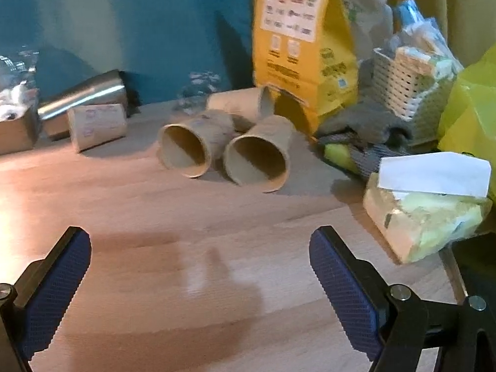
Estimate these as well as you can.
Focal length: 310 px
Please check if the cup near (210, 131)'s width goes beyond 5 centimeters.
Yes

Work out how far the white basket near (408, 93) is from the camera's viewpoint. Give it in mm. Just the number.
320

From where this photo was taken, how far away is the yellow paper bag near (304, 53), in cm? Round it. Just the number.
37

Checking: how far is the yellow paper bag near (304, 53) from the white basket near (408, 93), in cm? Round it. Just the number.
15

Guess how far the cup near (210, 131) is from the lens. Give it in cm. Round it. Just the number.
36

